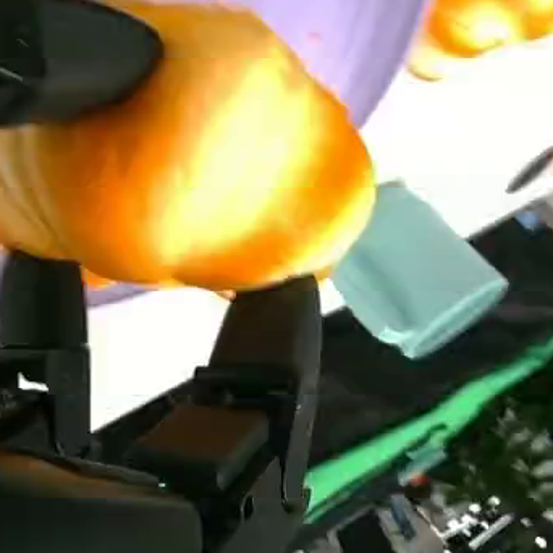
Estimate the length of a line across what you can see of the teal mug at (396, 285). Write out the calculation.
Physical size ≈ 8.3 cm
Endpoints: (361, 322), (451, 230)
Size in pixels = √((451 - 361)² + (322 - 230)²) = 129 px
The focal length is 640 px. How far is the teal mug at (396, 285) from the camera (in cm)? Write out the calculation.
Distance = focal length × physical size / size in pixels = 640 × 8.3 / 129 = 41.2 cm
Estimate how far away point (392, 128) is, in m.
0.355
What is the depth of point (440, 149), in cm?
41.8
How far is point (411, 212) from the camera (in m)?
0.408
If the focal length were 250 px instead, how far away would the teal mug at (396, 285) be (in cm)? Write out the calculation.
Distance = focal length × physical size / size in pixels = 250 × 8.3 / 129 = 16.1 cm
